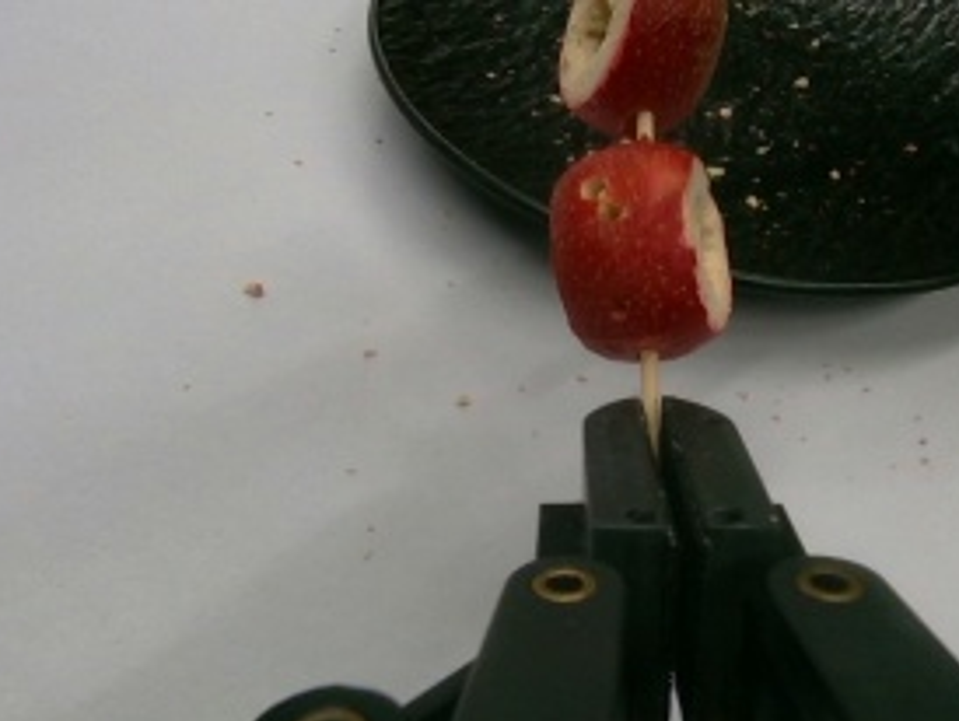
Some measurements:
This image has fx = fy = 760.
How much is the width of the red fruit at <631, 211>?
2.1 cm
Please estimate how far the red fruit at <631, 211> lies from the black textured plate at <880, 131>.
17.5 cm
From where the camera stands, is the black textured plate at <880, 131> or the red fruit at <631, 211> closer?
The red fruit
